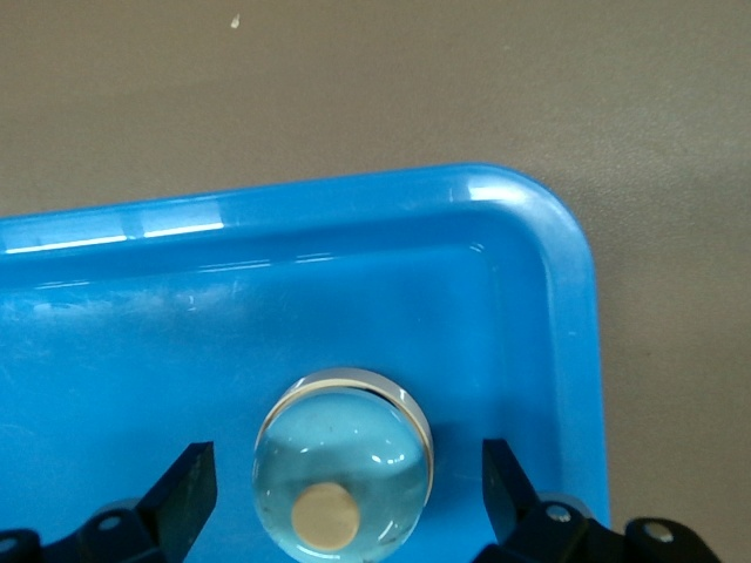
Find: distance between gripper tips and the blue tray at [352, 199]. Measure in meters. Use a full sentence. Right now, the blue tray at [352, 199] is 0.090 m from the gripper tips.
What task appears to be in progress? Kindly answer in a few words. Apparently grasping or placing a rounded, transparent object.
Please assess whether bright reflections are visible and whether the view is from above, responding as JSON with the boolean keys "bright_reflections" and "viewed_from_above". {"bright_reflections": true, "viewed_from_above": true}
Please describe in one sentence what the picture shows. Two black gripper fingers are positioned on either side of a clear, rounded object with a pale rim and a beige disc, which rests on a glossy blue tray upon a brownish-grey surface.
